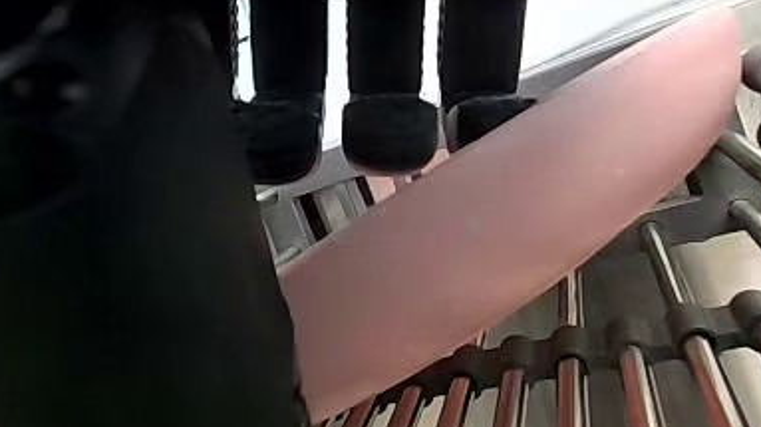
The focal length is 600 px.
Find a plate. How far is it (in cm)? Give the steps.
Position in the image: (537, 219)
Edge pixels: (476, 144), (563, 277)
Apparent size = √((563 − 476)² + (277 − 144)²) = 159 px
Physical size ≈ 2.7 cm
Distance = focal length × physical size / apparent size = 600 × 2.7 / 159 = 10.2 cm
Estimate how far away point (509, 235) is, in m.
0.10
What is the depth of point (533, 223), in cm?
9.8
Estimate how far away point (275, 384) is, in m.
0.07
